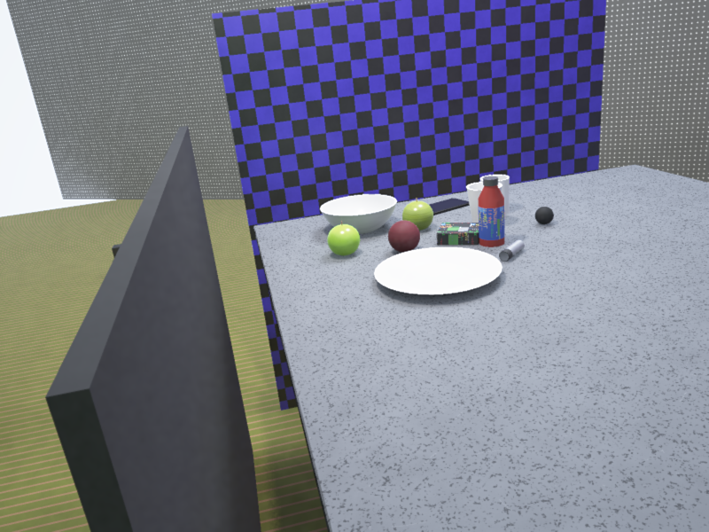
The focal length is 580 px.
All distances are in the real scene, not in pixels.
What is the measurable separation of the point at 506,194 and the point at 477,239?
23.1 centimetres

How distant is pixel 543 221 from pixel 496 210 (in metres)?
0.170

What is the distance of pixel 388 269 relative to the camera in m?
1.099

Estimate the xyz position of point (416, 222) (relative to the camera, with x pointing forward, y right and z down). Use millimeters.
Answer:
(1310, 140, -97)

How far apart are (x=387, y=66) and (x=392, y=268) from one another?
79.3cm

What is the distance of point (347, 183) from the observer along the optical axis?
5.711 feet

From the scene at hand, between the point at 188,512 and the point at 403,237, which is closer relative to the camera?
the point at 188,512

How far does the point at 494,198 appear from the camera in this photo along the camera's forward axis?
1156 mm

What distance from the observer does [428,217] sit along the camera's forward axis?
1.312 meters

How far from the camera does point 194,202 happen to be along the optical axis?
1182mm

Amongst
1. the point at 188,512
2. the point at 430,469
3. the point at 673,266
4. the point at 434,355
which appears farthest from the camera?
the point at 673,266

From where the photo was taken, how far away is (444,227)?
125.8cm

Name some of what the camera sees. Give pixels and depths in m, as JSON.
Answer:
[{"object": "ball", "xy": [403, 236], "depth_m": 1.174}, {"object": "plate", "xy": [438, 270], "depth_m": 1.089}, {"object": "battery", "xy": [511, 250], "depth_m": 1.111}, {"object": "bottle", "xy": [491, 214], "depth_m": 1.165}]

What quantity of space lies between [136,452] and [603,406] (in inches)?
20.59

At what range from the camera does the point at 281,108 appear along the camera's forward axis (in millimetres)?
1628

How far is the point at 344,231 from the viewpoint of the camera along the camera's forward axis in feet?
3.942

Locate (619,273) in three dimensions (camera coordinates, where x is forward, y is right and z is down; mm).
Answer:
(1003, 457, 13)

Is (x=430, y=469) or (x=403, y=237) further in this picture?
(x=403, y=237)
